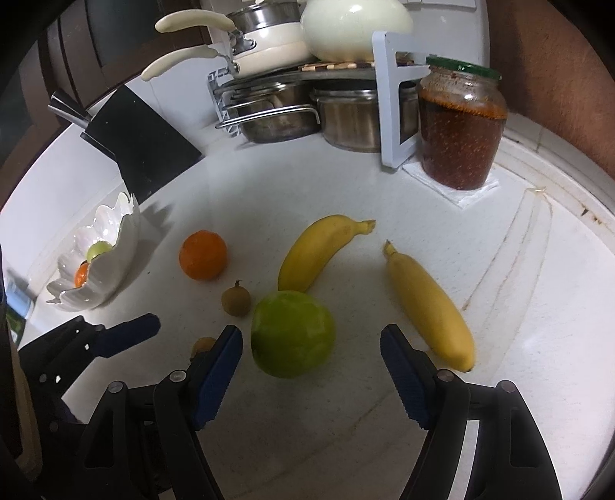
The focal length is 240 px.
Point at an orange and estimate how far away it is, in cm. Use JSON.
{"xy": [203, 249], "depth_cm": 18.8}
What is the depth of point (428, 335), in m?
0.128
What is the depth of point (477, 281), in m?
0.157
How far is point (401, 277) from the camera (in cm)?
14.8
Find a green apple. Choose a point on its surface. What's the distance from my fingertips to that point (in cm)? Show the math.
Where the fingertips would meet: pixel (313, 330), depth ≈ 12.9 cm
Green apple: pixel (293, 330), depth ≈ 11.5 cm
Forward = object depth - fingertip depth = 11.5 - 12.9 = -1.4 cm
Right of the fingertips ≈ -1.0 cm
Down from the fingertips ≈ -0.4 cm
Straight-line distance = sqrt(forward^2 + right^2 + down^2) = sqrt((-1.4)^2 + (-1.0)^2 + (-0.4)^2) = 1.8 cm
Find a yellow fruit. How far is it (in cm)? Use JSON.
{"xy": [428, 306], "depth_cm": 12.8}
